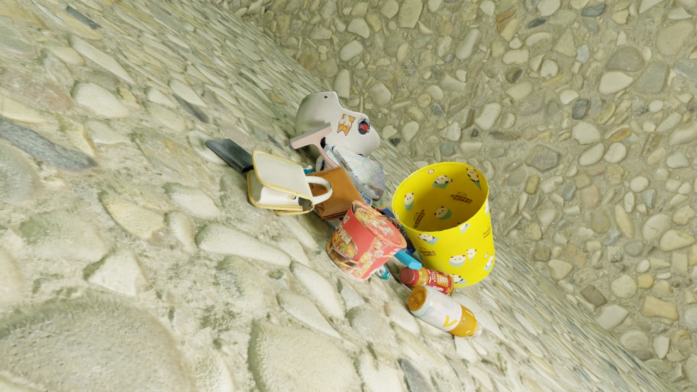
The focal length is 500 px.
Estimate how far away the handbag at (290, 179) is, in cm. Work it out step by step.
Opposite edges: (247, 173), (327, 199)
Real size across the line of sight ≈ 16.9 cm
Size in the image = √((327 - 247)² + (199 - 173)²) = 84 px
Distance = focal length · real size / size in the image = 500 · 16.9 / 84 = 100.6 cm
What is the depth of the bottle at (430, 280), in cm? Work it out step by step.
Opposite edges: (399, 273), (454, 284)
Real size across the line of sight ≈ 13.1 cm
Size in the image = √((454 - 399)² + (284 - 273)²) = 56 px
Distance = focal length · real size / size in the image = 500 · 13.1 / 56 = 117.0 cm
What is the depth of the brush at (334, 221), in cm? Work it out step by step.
Opposite edges: (308, 165), (389, 278)
Real size across the line of sight ≈ 31.2 cm
Size in the image = √((389 - 308)² + (278 - 165)²) = 139 px
Distance = focal length · real size / size in the image = 500 · 31.2 / 139 = 112.2 cm
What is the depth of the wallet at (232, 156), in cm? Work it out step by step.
Opposite edges: (208, 139), (249, 170)
Real size across the line of sight ≈ 10.9 cm
Size in the image = √((249 - 208)² + (170 - 139)²) = 51 px
Distance = focal length · real size / size in the image = 500 · 10.9 / 51 = 106.9 cm
